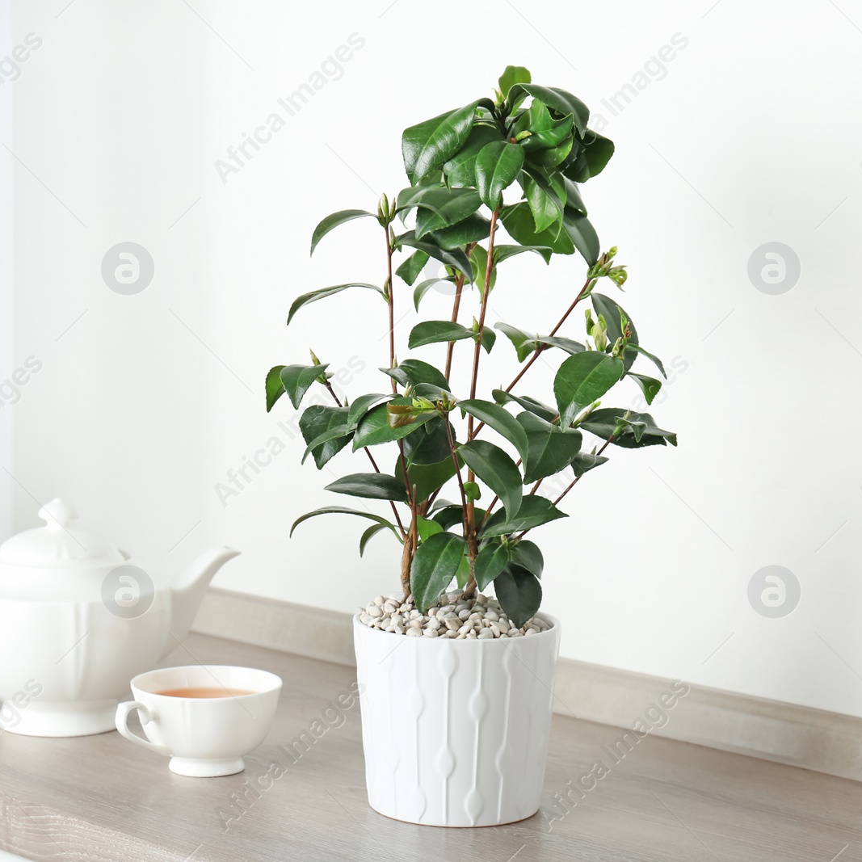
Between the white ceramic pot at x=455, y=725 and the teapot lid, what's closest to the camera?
The white ceramic pot, it seems.
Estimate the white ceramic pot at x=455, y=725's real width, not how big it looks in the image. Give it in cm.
It's about 11.1 cm across.
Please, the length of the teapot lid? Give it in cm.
I'd guess 8.8 cm.
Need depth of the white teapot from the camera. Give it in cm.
114.7 cm.
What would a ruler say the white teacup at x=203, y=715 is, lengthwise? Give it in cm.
I'd guess 10.4 cm.
